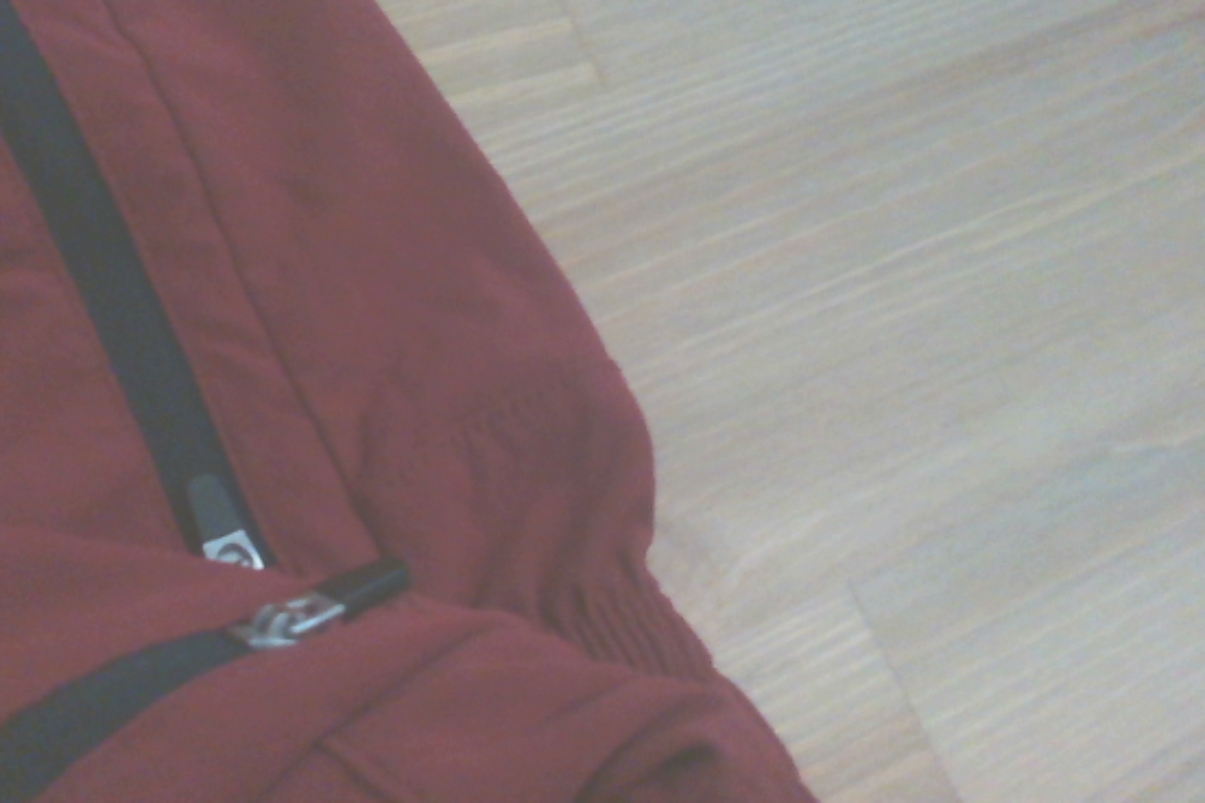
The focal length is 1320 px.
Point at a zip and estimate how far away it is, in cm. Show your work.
Position in the image: (149, 363)
Edge pixels: (35, 194), (96, 164)
Span in the image = √((96 - 35)² + (194 - 164)²) = 68 px
Real span ≈ 1.0 cm
Distance from the camera = focal length · real span / span in the image = 1320 · 1.0 / 68 = 19.4 cm
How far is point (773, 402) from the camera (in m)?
0.228
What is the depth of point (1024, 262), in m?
0.251
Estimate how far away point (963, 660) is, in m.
0.219
